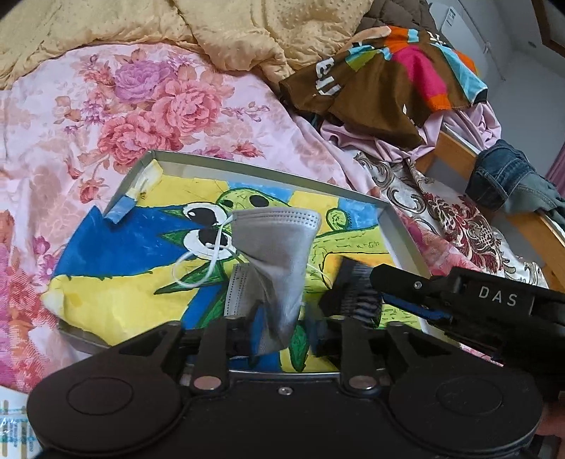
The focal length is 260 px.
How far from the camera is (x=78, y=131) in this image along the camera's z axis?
0.940 feet

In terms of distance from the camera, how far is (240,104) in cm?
47.5

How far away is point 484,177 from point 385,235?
8.38 inches

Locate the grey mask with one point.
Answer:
(279, 254)

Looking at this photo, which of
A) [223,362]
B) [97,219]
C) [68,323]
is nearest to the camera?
[223,362]

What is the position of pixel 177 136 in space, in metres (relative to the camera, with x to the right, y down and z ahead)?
(-0.179, -0.177, 0.385)

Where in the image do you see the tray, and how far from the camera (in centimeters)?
[399,226], 35.2 centimeters

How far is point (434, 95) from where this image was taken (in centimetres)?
40.5

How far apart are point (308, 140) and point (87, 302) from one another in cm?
45.0

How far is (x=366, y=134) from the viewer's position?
1.538 ft

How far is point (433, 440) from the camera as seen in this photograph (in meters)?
0.04

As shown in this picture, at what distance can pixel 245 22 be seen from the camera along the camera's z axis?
0.52 metres

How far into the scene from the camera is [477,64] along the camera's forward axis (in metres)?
1.16

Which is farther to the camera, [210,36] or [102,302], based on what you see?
[210,36]

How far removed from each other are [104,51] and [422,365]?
0.64 meters

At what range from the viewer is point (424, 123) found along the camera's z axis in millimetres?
450

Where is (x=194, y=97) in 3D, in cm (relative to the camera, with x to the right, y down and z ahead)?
(-17.4, -27.8, 42.7)

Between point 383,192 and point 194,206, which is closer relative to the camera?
point 194,206

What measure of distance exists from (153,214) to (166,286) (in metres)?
0.09
